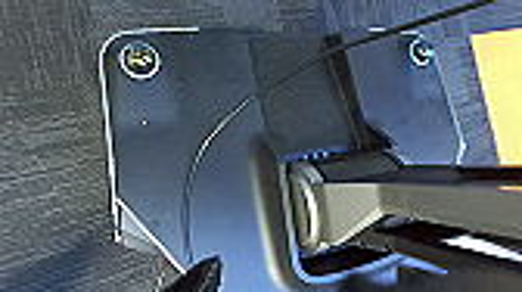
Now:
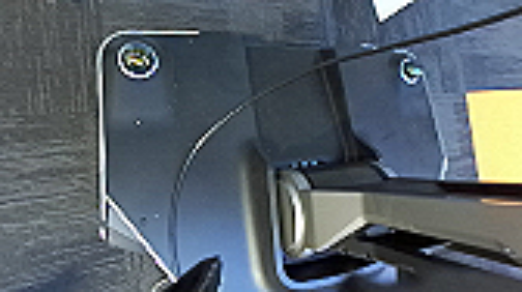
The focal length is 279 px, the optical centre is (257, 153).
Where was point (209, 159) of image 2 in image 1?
[218, 157]
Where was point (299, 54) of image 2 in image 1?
[304, 42]
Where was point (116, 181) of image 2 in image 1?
[126, 185]
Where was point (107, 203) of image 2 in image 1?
[119, 206]
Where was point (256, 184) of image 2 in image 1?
[267, 180]
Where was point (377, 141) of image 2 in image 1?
[389, 127]
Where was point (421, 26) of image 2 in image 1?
[428, 4]
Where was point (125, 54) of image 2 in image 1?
[127, 54]
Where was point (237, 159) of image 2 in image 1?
[247, 155]
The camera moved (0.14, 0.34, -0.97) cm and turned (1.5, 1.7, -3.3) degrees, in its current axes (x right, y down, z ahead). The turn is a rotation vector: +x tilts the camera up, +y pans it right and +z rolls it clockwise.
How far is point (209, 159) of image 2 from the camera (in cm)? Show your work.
In image 1: (218, 157)
Lens distortion: small
Without the rotation = (218, 157) rotated by (-1.5, -1.7, 3.3) degrees = (209, 162)
Disparity in y = 162 − 159 = 3 px, too small to triangulate
Depth ≈ 42.5 cm
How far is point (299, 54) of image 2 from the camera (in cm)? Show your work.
In image 1: (304, 42)
Lens distortion: small
Without the rotation = (304, 42) rotated by (-1.5, -1.7, 3.3) degrees = (301, 53)
Disparity in x = 301 − 299 = 2 px, too small to triangulate
Depth ≈ 57.1 cm
